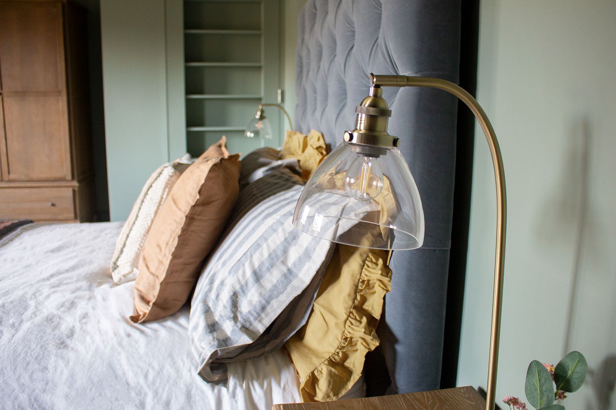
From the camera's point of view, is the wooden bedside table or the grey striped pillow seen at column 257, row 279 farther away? the grey striped pillow
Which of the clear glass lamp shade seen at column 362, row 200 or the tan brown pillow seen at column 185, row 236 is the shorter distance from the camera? the clear glass lamp shade
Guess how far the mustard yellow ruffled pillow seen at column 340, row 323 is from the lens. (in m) roughly 1.39 m
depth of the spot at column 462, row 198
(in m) roughly 1.41 m
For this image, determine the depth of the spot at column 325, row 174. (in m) roughly 0.98 m
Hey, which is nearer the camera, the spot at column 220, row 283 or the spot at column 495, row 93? the spot at column 495, row 93
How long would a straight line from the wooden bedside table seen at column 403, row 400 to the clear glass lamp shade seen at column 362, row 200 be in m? roughly 0.43 m
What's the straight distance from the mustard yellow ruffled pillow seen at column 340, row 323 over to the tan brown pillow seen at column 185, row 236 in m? roughly 0.42 m
